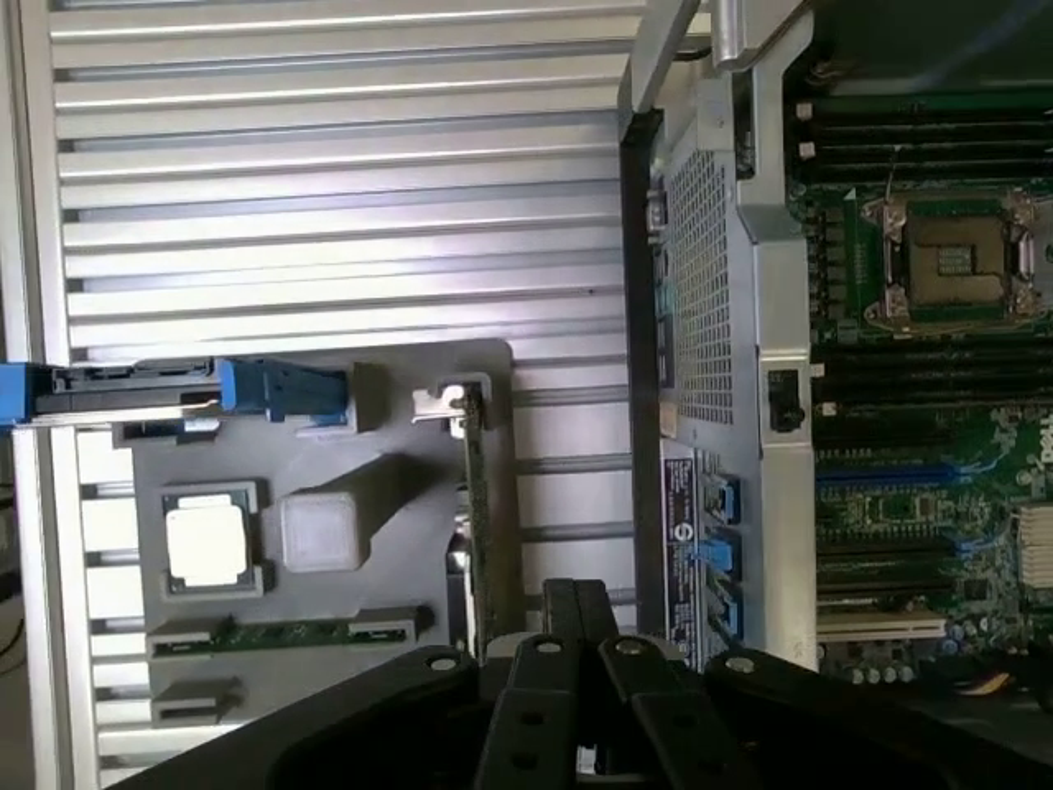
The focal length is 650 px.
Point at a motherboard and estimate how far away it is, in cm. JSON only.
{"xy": [923, 193], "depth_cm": 34.8}
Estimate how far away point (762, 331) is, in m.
0.201
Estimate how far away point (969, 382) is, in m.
0.348
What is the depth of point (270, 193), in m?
0.372
